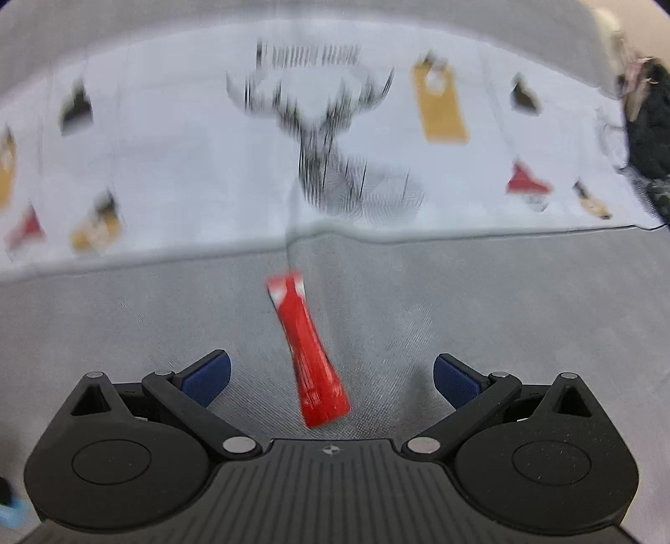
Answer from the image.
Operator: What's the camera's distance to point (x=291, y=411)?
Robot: Point (x=291, y=411) has a depth from the camera of 14.4 centimeters.
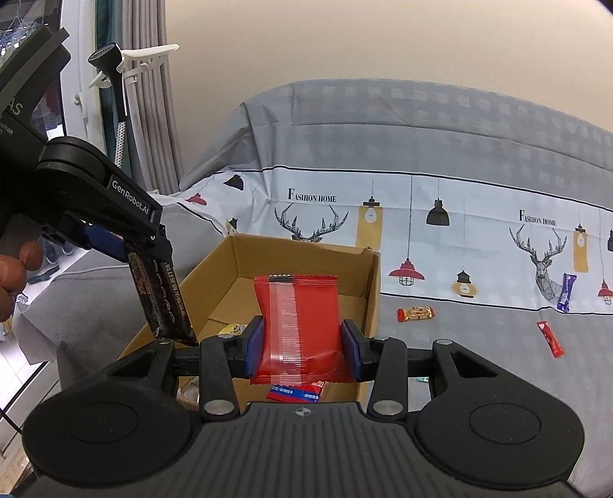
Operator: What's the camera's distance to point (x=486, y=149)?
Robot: Point (x=486, y=149) has a depth from the camera of 57.8 centimeters.
